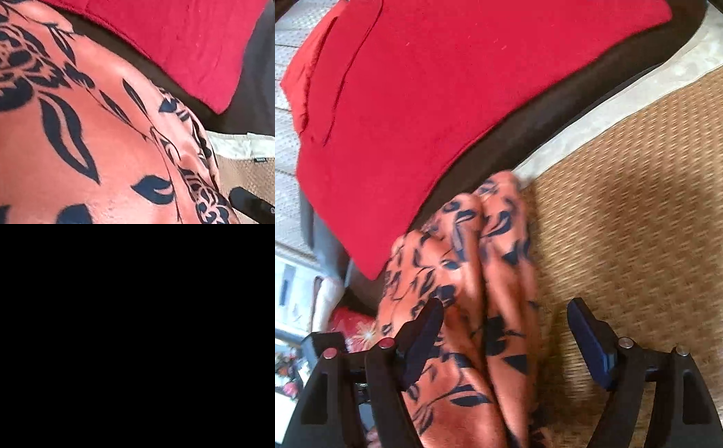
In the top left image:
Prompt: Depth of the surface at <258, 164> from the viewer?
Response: 55.6 cm

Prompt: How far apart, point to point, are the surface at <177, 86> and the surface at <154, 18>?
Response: 13.6 cm

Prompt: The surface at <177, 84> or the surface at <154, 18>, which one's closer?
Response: the surface at <154, 18>

